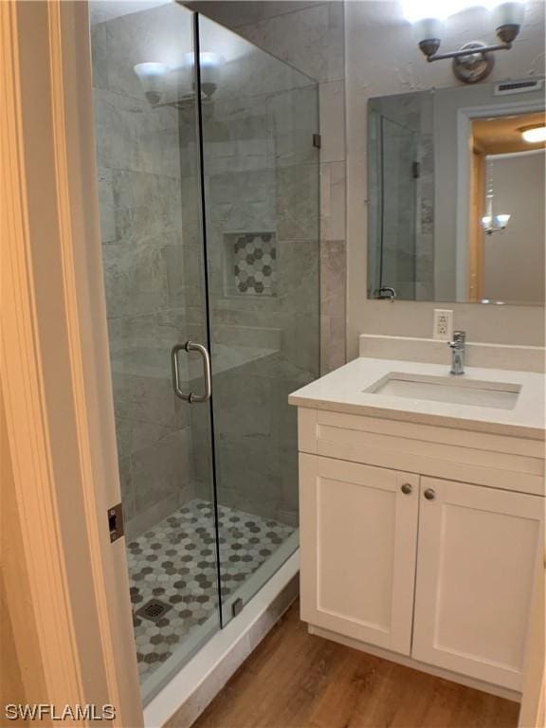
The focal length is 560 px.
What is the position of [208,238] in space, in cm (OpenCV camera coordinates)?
(-24, -46, 208)

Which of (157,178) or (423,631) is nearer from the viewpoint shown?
(423,631)

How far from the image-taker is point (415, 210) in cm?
214

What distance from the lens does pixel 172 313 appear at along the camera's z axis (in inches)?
88.7

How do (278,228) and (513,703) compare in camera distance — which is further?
(278,228)

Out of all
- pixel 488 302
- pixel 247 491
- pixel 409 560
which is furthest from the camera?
pixel 247 491

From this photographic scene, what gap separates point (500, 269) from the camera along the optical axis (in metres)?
2.03

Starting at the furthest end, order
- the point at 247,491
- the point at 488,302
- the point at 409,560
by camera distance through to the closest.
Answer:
the point at 247,491
the point at 488,302
the point at 409,560

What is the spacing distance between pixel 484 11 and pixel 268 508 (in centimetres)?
209

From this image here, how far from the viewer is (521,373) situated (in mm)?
2029

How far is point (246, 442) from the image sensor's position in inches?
95.9

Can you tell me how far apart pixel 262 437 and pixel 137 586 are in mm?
783

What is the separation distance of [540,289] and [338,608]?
130 centimetres

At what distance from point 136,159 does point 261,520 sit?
1603 mm

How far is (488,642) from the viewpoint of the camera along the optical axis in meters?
1.68

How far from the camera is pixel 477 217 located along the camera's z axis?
6.64 ft

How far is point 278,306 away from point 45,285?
1.70 metres

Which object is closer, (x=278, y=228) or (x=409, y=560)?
(x=409, y=560)

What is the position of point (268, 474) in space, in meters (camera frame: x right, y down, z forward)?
(-0.02, 0.50, 2.54)

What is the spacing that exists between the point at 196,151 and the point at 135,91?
356 millimetres

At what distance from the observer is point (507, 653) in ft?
5.43

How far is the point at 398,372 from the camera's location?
2.13 m

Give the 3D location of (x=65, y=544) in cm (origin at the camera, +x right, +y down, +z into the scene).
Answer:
(-32, 28, 86)
